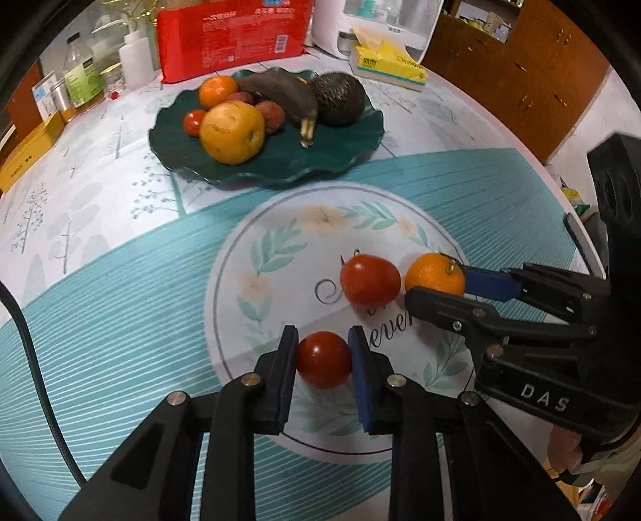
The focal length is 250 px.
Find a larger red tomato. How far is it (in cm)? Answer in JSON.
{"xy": [370, 279], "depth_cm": 13.4}
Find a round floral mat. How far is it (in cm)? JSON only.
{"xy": [281, 247], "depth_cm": 16.3}
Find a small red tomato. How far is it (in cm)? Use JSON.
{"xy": [323, 360], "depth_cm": 10.6}
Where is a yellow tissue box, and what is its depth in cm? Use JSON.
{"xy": [388, 66], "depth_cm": 30.9}
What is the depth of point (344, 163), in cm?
17.6
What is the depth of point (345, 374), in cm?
11.0
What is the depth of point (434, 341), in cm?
15.0
